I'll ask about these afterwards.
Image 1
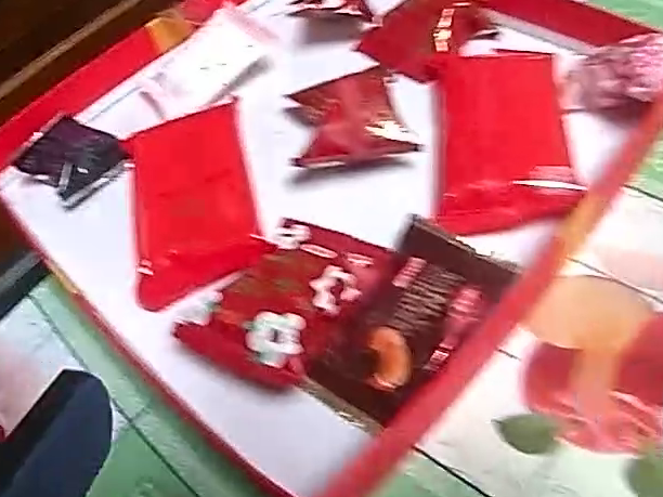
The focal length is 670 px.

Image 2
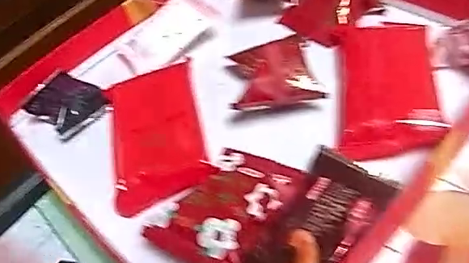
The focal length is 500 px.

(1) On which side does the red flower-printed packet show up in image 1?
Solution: right
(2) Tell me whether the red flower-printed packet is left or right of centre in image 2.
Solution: right
